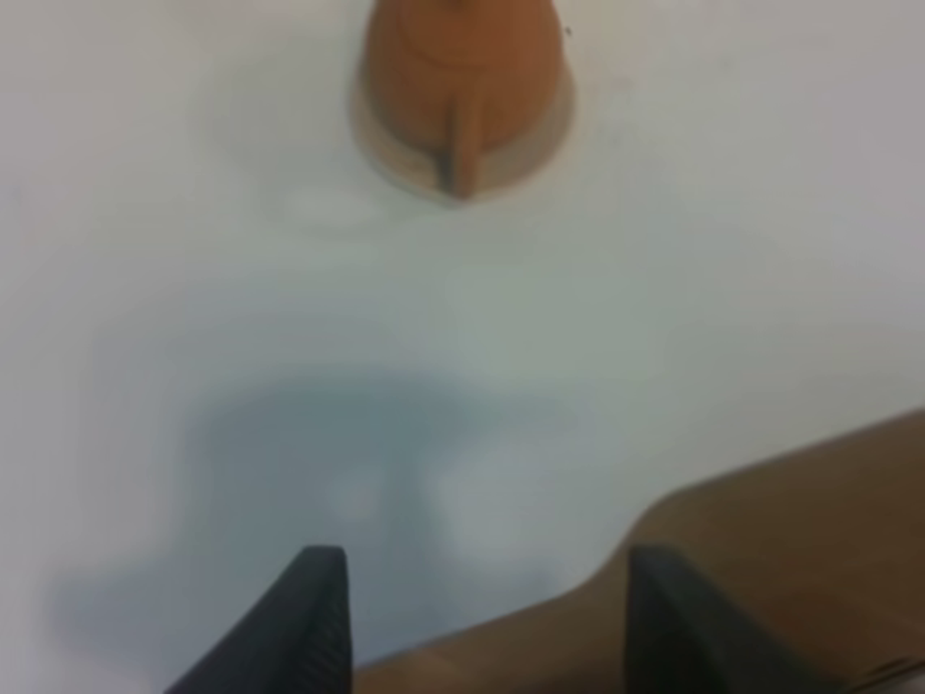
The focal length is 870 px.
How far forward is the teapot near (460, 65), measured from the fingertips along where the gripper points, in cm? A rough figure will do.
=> 27 cm
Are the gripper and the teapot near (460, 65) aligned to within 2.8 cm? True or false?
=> false
